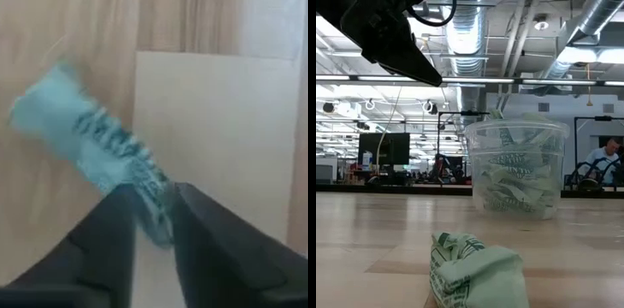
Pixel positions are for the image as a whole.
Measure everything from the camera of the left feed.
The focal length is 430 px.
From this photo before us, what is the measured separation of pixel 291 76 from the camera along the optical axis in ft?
0.385

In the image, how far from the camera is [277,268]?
0.068m

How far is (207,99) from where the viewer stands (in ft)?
0.386

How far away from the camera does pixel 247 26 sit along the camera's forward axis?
11.5 centimetres

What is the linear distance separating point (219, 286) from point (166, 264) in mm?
50

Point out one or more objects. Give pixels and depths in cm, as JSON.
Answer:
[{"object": "sachet", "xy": [85, 134], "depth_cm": 11.3}]

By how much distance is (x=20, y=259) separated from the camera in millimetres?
123

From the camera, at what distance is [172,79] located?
0.117 meters

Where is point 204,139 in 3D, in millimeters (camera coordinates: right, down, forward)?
(13, -4, 119)

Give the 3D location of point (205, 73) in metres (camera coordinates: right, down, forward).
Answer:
(0.014, -0.021, 0.117)

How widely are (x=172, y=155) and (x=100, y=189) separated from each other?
0.071ft

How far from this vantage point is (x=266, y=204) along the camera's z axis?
12.2cm

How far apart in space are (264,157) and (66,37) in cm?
6.3

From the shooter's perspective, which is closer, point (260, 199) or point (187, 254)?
point (187, 254)

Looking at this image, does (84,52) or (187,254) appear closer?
(187,254)

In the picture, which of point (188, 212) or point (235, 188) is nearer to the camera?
point (188, 212)

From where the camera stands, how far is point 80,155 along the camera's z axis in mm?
114

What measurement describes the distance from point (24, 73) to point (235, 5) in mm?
60
